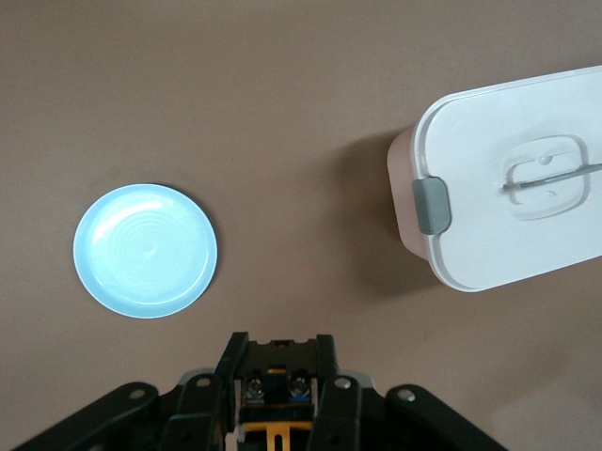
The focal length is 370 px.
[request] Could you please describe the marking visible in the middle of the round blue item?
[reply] Faint concentric rings
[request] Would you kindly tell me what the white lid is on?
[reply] A pale pink container
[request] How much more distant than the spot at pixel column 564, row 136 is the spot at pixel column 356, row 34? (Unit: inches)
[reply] 3.5 inches.
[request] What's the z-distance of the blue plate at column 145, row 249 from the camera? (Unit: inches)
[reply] 19.9 inches.
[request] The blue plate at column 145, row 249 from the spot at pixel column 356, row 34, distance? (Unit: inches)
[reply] 17.0 inches.
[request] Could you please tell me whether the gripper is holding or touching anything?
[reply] The gripper isn't holding or touching anything.
